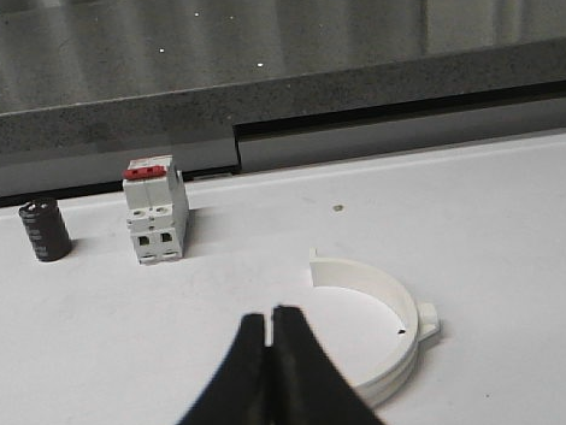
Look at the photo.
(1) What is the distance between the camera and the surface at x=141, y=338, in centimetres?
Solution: Estimated at 40.0 centimetres.
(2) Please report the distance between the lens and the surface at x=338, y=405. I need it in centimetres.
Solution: About 8.0 centimetres.
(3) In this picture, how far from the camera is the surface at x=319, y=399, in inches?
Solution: Estimated at 3.2 inches.
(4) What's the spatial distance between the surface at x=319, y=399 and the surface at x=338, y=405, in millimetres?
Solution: Estimated: 3 millimetres.
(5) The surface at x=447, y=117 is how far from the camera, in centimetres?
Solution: Somewhere near 58.4 centimetres.
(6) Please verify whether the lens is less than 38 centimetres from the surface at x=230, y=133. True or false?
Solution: false
